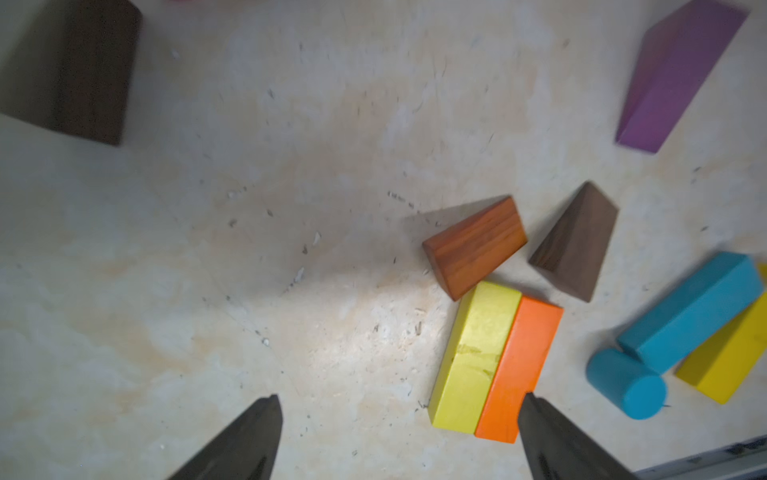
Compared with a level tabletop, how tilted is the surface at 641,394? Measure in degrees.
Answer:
1 degree
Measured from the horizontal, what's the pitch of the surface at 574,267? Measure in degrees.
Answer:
18 degrees
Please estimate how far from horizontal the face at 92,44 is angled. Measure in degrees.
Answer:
82 degrees
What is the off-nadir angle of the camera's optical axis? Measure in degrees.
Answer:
9 degrees
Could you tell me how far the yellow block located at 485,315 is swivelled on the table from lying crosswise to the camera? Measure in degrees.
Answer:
73 degrees
